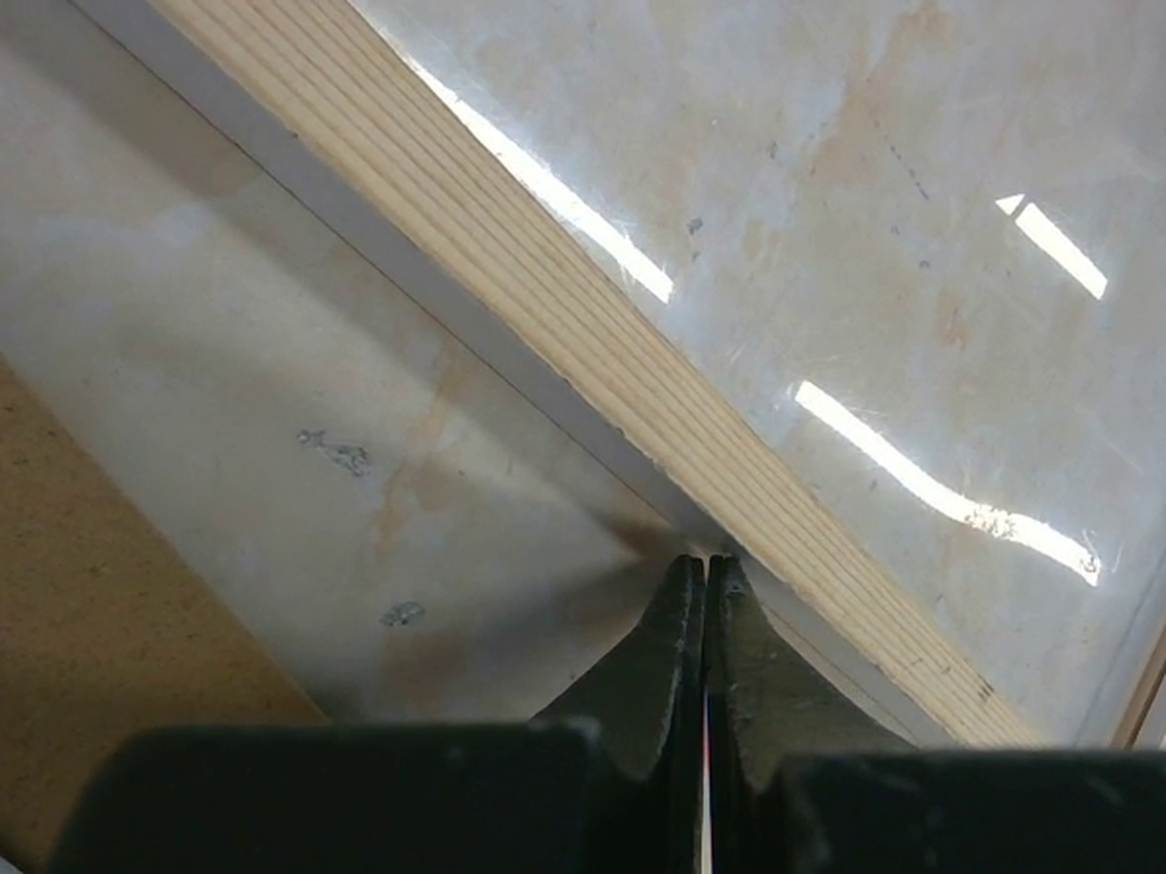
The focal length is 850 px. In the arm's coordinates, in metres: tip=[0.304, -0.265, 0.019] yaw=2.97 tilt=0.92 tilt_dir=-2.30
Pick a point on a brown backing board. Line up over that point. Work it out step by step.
Brown backing board: at (49, 637)
Where the gripper would land: (691, 574)
Offset right in the picture ≈ -0.092 m
Offset up in the picture ≈ 0.005 m, ignoring height (the point only appears below the landing spot because of the viewpoint)
Picture right, in the arm's axes = (cos(yaw), sin(yaw)) = (cos(2.97), sin(2.97)) = (-0.985, 0.171)
Picture up, in the arm's axes = (-sin(yaw), cos(yaw)) = (-0.171, -0.985)
Move = offset right × picture right + offset up × picture up = -0.092 × (-0.985, 0.171) + 0.005 × (-0.171, -0.985) = (0.090, -0.021) m
New position = tip + move = (0.304, -0.265) + (0.090, -0.021) = (0.394, -0.286) m
Distance to move = √(0.090² + (-0.021)²) = 0.092 m
Lined up to begin with (within 0.02 m)? 0.092 ≥ 0.02, so no
